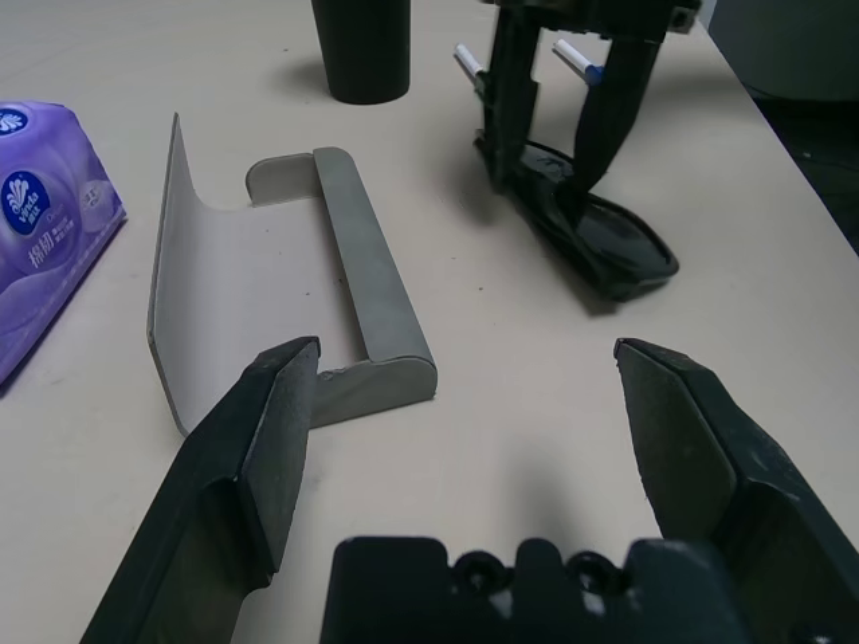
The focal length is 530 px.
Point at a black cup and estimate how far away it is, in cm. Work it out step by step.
Position in the image: (363, 51)
Opposite edges: (321, 52), (410, 52)
Apparent size = 410 - 321 = 89 px
Physical size ≈ 6.2 cm
Depth = focal length × physical size / apparent size = 530 × 6.2 / 89 = 36.9 cm
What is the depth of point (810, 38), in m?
1.869
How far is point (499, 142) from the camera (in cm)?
23.3
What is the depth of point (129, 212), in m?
0.283
